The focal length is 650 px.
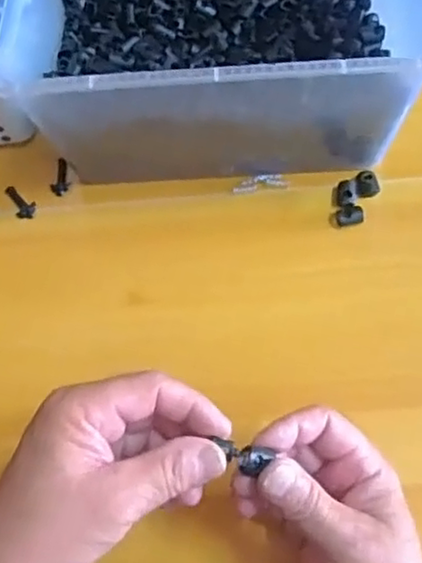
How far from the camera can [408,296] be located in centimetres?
46.6

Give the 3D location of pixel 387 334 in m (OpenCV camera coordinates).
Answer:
(0.125, 0.037, 0.464)

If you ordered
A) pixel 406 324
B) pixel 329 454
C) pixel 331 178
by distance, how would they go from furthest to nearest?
1. pixel 331 178
2. pixel 406 324
3. pixel 329 454

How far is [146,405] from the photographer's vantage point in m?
0.326

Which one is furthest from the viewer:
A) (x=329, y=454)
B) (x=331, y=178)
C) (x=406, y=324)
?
(x=331, y=178)

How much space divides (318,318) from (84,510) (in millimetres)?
238

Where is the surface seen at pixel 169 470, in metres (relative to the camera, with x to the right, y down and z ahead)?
(-0.019, 0.088, 0.317)

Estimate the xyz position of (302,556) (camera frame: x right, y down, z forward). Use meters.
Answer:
(0.053, 0.159, 0.396)

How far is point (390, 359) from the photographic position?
0.460 metres

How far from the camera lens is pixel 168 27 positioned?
1.838ft

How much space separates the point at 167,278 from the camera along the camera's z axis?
1.604ft

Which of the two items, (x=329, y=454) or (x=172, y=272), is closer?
(x=329, y=454)

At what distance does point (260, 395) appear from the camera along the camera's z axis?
47.3 centimetres

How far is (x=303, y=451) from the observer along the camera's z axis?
37.2 cm

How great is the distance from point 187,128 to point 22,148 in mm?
167

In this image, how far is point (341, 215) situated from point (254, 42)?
19.2cm

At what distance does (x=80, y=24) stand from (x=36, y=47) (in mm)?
59

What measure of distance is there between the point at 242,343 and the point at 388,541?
17.9 centimetres

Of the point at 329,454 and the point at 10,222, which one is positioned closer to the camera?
the point at 329,454

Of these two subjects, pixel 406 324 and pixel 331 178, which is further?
pixel 331 178

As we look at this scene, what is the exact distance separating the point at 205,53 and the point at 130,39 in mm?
64

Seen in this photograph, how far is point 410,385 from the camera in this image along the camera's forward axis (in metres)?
0.453

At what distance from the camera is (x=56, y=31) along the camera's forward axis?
0.519 meters
